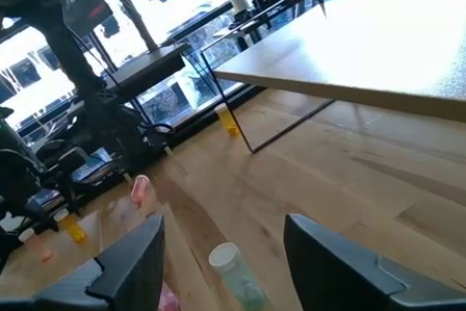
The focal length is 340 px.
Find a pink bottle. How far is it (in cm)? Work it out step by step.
Pixel: (28, 237)
Edges: (24, 232), (48, 259)
Apparent size = √((48 - 24)² + (259 - 232)²) = 36 px
True size ≈ 6.5 cm
Depth = focal length × true size / apparent size = 340 × 6.5 / 36 = 61.4 cm
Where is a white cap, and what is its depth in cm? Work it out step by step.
Pixel: (225, 254)
Edges: (213, 267), (235, 245)
Apparent size = √((235 - 213)² + (267 - 245)²) = 31 px
True size ≈ 2.6 cm
Depth = focal length × true size / apparent size = 340 × 2.6 / 31 = 28.5 cm
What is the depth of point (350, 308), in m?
0.069
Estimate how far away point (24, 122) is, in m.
3.402
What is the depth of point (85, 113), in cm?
70.1
